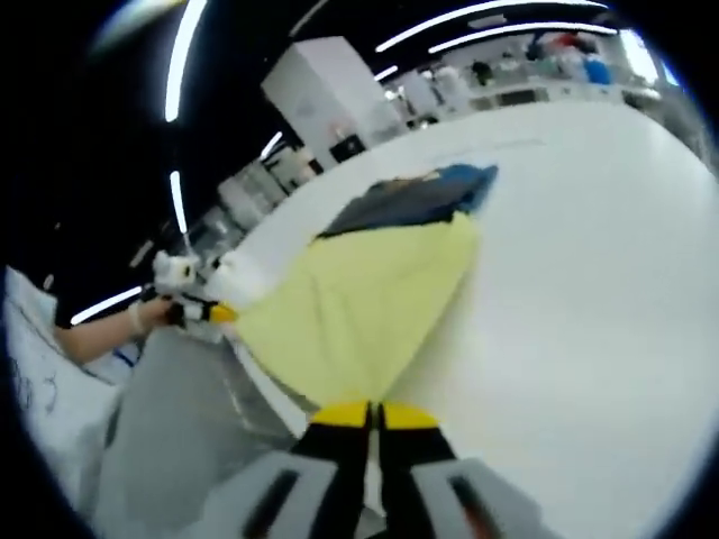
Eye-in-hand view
the spot at (453, 427) distance from lens	0.119 m
true distance the spot at (484, 441) to the spot at (362, 108)	3.215 m
range offset the spot at (361, 117) behind the spot at (484, 441)	2.194 m
distance camera to the spot at (362, 108)	2.281 m
lens-to-spot at (311, 341) distance	0.224 m
range the spot at (361, 117) to the spot at (215, 239)	4.247 m
closer to camera (the spot at (557, 179) vs the spot at (215, 239))	the spot at (557, 179)
